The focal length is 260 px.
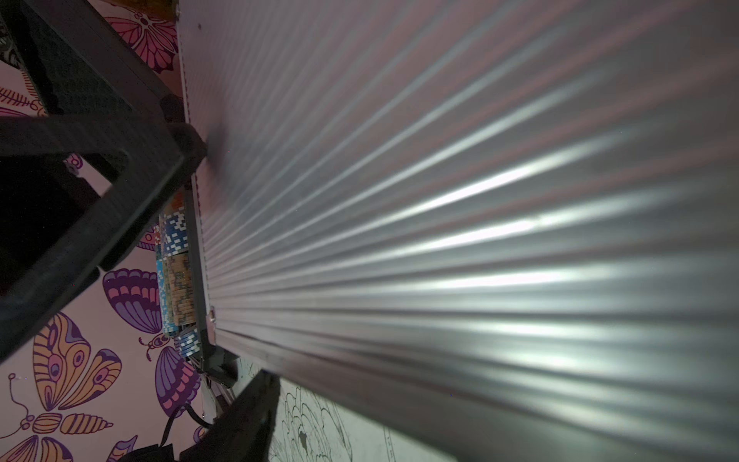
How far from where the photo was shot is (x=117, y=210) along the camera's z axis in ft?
0.278

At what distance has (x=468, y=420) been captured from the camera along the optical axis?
4.6 cm

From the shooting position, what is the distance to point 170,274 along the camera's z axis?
0.897ft

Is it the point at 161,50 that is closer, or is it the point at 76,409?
the point at 76,409

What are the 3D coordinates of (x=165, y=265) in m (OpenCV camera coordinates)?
(-0.234, 0.043, 0.308)

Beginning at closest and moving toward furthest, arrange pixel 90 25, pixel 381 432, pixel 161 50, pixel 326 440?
pixel 381 432 < pixel 326 440 < pixel 90 25 < pixel 161 50

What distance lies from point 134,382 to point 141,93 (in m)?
0.563

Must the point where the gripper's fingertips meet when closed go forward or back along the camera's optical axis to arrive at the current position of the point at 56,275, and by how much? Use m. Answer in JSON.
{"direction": "back", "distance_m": 0.017}

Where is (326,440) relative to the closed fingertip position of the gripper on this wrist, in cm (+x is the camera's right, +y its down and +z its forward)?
(-2.7, 9.3, 9.2)

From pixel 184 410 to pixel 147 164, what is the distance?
2.406 feet

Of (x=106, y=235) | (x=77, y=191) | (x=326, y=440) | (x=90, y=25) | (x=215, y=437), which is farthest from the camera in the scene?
(x=90, y=25)

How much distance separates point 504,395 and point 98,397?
761mm

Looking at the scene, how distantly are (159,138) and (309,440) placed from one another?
225 mm

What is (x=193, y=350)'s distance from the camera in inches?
10.40

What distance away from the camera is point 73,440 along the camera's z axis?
478 millimetres

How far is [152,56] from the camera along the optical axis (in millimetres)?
579

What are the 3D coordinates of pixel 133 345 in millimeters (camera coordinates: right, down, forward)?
(-475, 229, 536)

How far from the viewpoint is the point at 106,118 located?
0.265 ft

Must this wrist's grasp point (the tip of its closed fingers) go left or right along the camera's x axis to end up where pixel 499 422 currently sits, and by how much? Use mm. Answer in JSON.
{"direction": "right", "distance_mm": 21}

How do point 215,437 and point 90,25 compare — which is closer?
point 215,437

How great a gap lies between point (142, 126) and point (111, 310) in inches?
25.14

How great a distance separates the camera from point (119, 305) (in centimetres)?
52.5

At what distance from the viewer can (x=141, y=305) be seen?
1.796ft

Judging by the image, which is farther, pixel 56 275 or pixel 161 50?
pixel 161 50

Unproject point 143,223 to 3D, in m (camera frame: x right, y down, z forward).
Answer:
(-0.104, -0.002, 0.123)

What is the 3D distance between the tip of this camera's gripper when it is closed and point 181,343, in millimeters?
261
